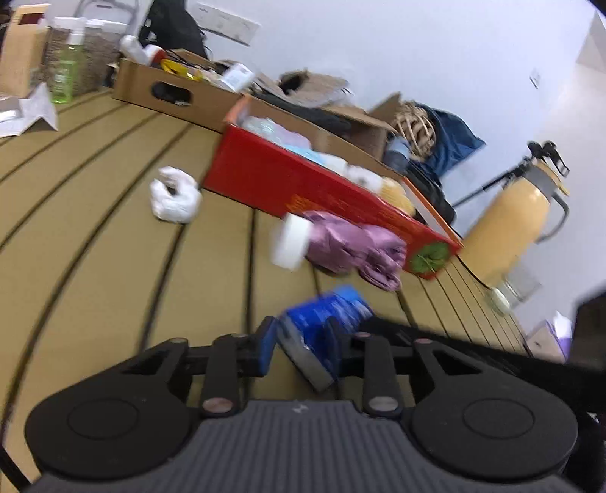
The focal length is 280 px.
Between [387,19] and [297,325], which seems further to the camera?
[387,19]

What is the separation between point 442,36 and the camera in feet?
2.431

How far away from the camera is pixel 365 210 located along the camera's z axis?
0.280 meters

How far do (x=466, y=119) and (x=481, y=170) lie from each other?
0.933 feet

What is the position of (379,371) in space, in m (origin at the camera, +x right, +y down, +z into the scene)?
(0.023, 0.034, 0.075)

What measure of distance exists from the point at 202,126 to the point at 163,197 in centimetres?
25.3

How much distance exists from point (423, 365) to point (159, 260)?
0.163 metres

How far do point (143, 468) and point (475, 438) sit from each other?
6.7 centimetres

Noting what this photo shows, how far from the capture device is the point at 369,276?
0.280 metres

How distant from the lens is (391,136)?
2.950 feet

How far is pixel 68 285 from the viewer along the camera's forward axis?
11.8cm

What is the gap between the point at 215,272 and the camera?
188mm

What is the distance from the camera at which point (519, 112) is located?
93.1 cm

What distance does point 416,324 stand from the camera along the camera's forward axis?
0.882 ft

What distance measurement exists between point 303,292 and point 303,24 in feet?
3.084

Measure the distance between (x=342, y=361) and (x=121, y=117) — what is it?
38.6 cm

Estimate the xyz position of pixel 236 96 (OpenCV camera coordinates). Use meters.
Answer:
(-0.096, -0.229, 0.360)

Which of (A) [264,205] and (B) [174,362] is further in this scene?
(A) [264,205]

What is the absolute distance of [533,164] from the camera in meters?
0.440

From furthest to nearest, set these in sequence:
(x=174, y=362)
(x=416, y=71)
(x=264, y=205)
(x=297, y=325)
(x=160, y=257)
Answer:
(x=416, y=71) → (x=264, y=205) → (x=160, y=257) → (x=297, y=325) → (x=174, y=362)

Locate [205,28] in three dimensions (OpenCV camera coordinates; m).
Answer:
(-0.323, -0.755, 0.686)

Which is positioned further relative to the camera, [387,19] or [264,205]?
[387,19]

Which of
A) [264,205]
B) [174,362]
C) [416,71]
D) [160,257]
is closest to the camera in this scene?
[174,362]
